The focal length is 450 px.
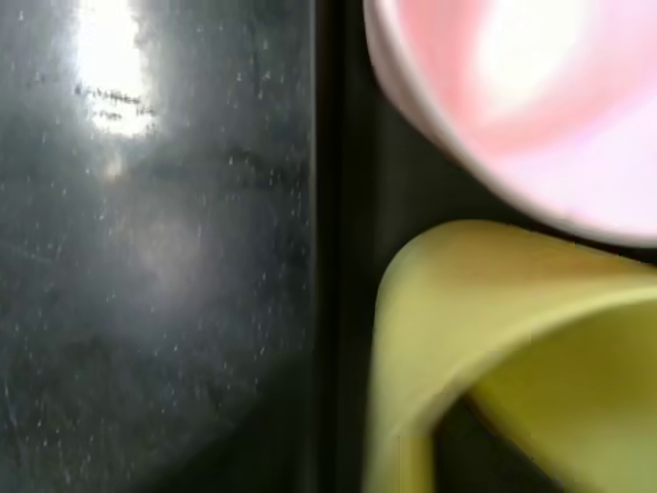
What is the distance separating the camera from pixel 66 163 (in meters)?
0.132

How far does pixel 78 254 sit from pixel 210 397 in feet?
0.209

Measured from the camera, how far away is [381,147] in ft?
0.439

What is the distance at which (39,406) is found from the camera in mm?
151

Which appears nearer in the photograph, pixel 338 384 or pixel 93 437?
pixel 93 437

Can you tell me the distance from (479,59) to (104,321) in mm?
139

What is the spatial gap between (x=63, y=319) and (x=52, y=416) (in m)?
0.036

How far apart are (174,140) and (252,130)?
23mm

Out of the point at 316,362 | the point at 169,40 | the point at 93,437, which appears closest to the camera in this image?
the point at 93,437

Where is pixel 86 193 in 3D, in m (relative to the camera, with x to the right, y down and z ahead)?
(-0.072, -0.016, 0.135)

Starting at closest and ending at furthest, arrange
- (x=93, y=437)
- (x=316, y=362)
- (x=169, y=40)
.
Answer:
1. (x=93, y=437)
2. (x=169, y=40)
3. (x=316, y=362)

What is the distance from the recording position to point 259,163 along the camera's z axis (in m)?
0.136

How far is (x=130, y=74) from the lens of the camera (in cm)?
12.7

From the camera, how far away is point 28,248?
0.451ft

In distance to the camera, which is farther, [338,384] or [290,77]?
[338,384]

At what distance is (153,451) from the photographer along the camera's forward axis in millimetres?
157

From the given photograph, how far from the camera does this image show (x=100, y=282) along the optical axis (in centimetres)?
14.2

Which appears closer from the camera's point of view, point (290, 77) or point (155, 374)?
point (155, 374)

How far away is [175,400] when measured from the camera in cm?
15.3

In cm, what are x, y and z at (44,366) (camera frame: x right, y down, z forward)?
(-9.2, 3.9, 14.7)

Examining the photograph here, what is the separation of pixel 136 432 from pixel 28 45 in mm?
107

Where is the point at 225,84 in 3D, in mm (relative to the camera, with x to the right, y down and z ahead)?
(-30, -47, 130)

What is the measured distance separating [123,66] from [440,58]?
0.088m
